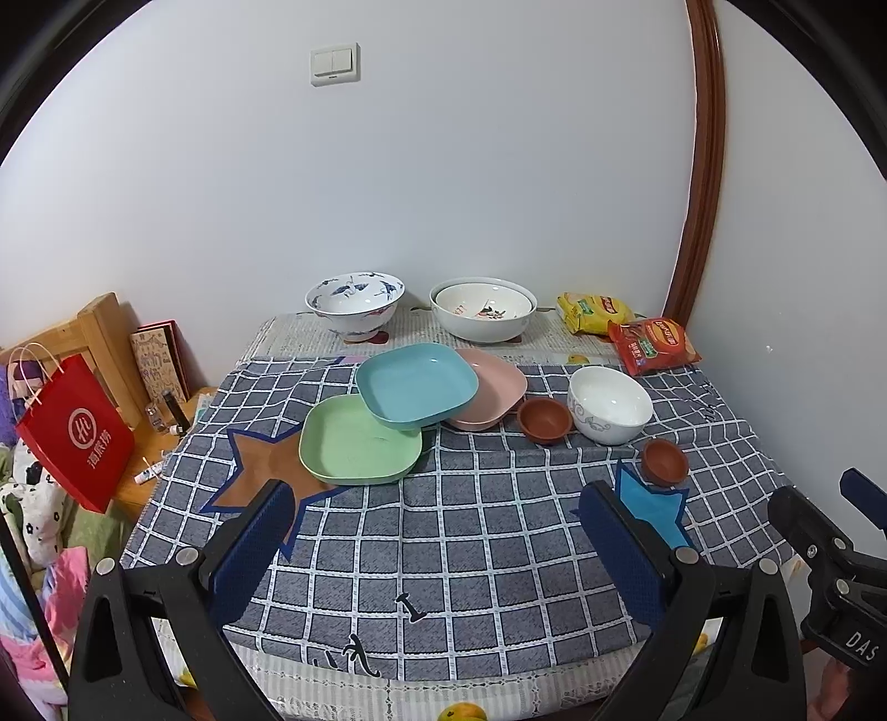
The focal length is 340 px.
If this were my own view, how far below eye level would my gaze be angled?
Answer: 35°
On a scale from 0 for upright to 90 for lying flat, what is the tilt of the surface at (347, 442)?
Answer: 88°
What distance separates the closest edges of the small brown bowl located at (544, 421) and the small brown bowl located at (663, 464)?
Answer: 0.10m
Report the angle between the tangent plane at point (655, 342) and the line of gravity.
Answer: 69°
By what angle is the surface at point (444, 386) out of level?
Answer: 21°
